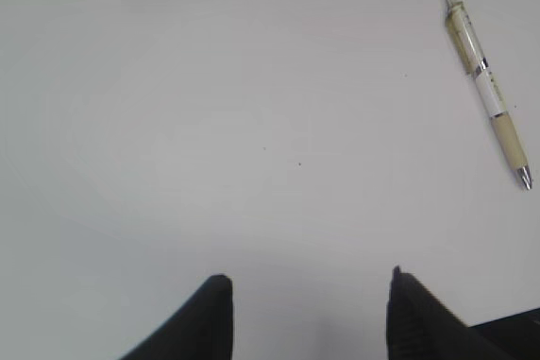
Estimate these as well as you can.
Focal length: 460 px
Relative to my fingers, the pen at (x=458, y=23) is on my right.
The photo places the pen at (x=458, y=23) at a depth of 32 cm.
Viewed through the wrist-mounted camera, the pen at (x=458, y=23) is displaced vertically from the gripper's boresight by 6 cm up.
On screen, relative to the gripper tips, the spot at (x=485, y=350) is lower.
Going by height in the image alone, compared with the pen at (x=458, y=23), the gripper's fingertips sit lower.
